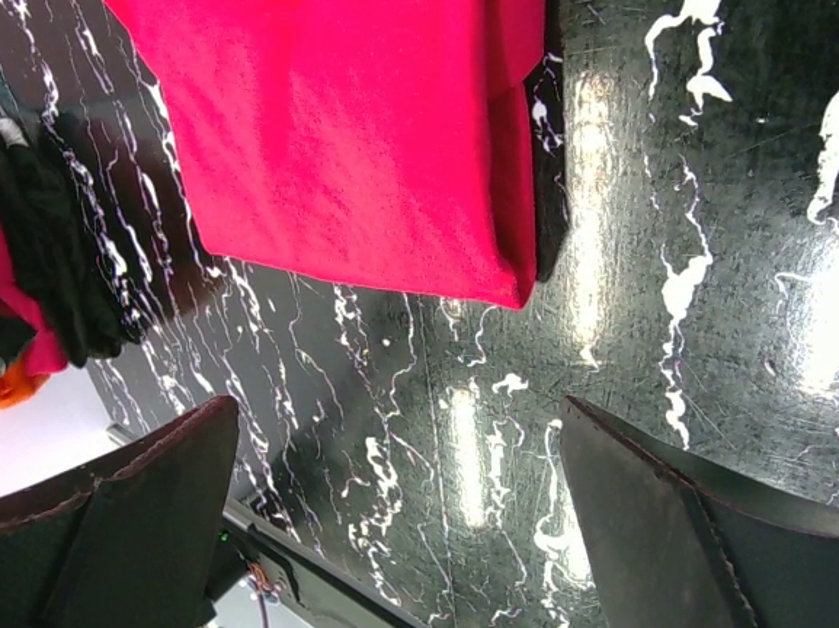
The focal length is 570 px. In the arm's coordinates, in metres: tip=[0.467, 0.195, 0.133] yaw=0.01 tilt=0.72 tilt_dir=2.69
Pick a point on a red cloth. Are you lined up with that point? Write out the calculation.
Red cloth: at (348, 111)
Spot straight below the gripper: (583, 251)
Gap right in the picture ≈ -0.089 m
Gap up in the picture ≈ 0.050 m
Picture right, in the arm's axes = (cos(yaw), sin(yaw)) = (cos(0.01), sin(0.01)) = (1.000, 0.010)
Picture up, in the arm's axes = (-sin(yaw), cos(yaw)) = (-0.010, 1.000)
Move = gap right × picture right + gap up × picture up = -0.089 × (1.000, 0.010) + 0.050 × (-0.010, 1.000) = (-0.089, 0.049) m
Goal = tip + move = (0.467, 0.195) + (-0.089, 0.049) = (0.378, 0.244) m
Length of the move = √((-0.089)² + 0.049²) = 0.102 m
Lined up (within 0.02 m)? 0.102 ≥ 0.02, so no
